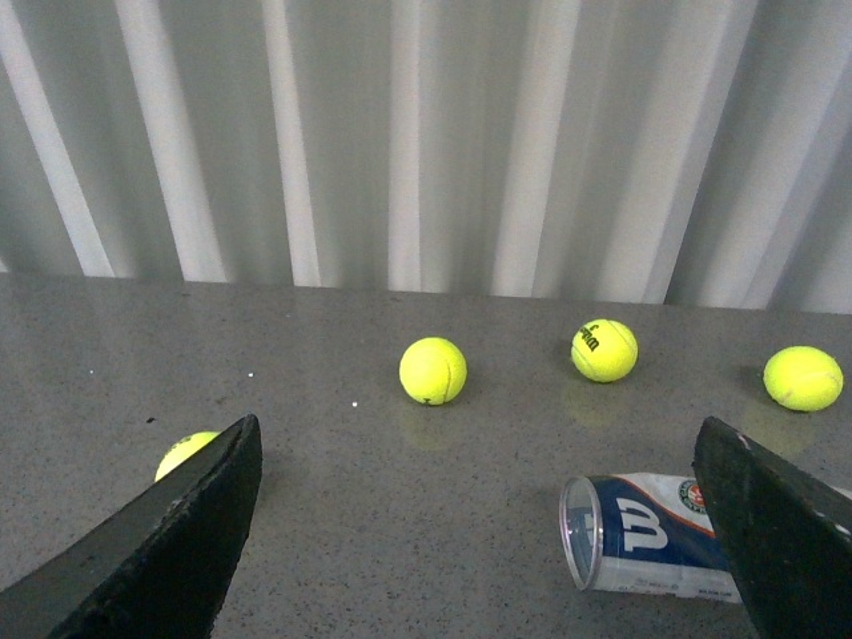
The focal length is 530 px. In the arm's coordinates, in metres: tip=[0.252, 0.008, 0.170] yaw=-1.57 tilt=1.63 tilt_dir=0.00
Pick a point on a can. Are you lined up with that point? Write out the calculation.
Can: at (637, 531)
Where the gripper would land if lowered vertically: below the picture
Error right in the picture: about 0.134 m
Error up in the picture: about 0.164 m
Picture right, in the arm's axes = (cos(yaw), sin(yaw)) = (cos(-1.57), sin(-1.57)) = (0.001, -1.000)
Picture up, in the arm's axes = (-sin(yaw), cos(yaw)) = (1.000, 0.001)
Move = error right * picture right + error up * picture up = 0.134 * (0.001, -1.000) + 0.164 * (1.000, 0.001) = (0.164, -0.134) m
Goal = tip + move = (0.252, 0.008) + (0.164, -0.134) = (0.416, -0.126) m
Distance to move = sqrt(0.164^2 + (-0.134)^2) = 0.212 m
Lined up (within 0.02 m)? 0.212 >= 0.02, so no
